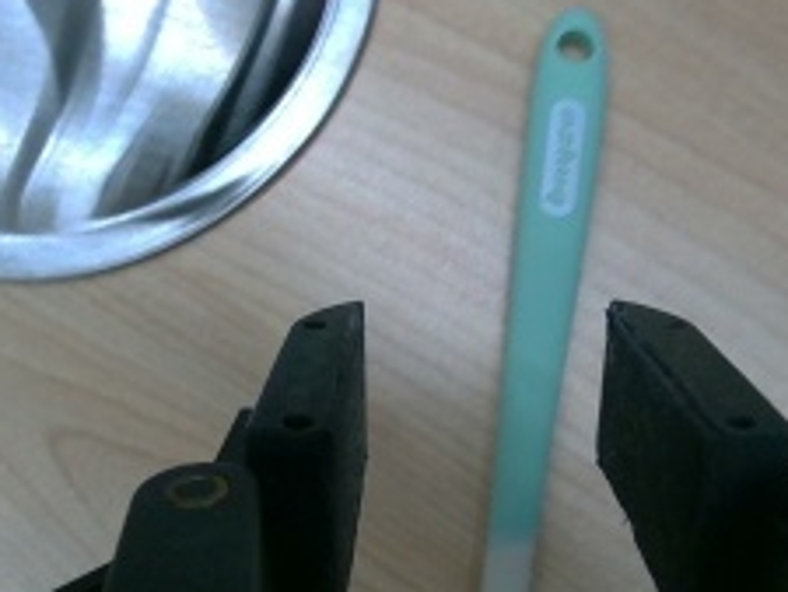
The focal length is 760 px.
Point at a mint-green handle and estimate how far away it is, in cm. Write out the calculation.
Pixel: (565, 124)
Endpoints: (519, 536), (578, 11)
Size in pixels = sqrt((578 - 519)**2 + (536 - 11)**2) = 528 px
Real size ~ 11.0 cm
Depth = focal length * real size / size in pixels = 760 * 11.0 / 528 = 15.8 cm
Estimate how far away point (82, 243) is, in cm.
15.9
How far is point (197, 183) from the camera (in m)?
0.16
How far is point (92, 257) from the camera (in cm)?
15.9
